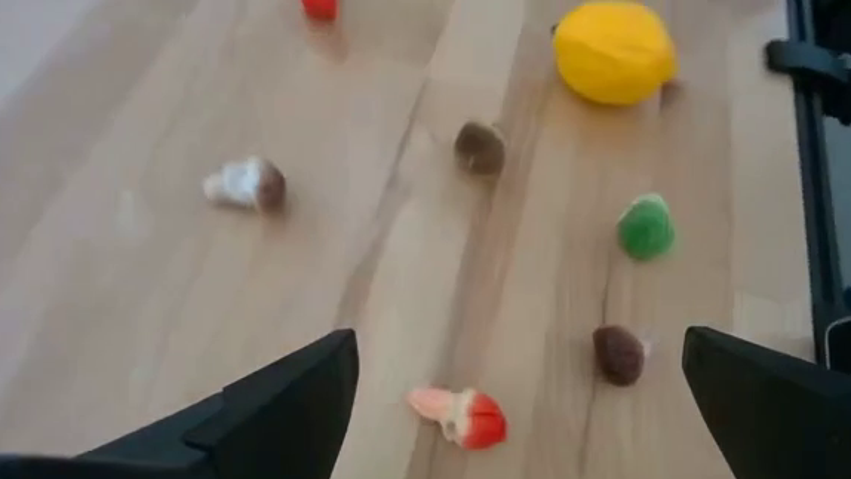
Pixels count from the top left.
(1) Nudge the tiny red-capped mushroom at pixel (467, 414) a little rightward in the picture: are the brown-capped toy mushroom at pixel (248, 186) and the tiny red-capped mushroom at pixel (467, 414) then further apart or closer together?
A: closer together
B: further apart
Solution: B
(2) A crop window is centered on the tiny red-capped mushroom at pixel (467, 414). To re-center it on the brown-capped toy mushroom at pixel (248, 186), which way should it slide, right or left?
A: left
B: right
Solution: A
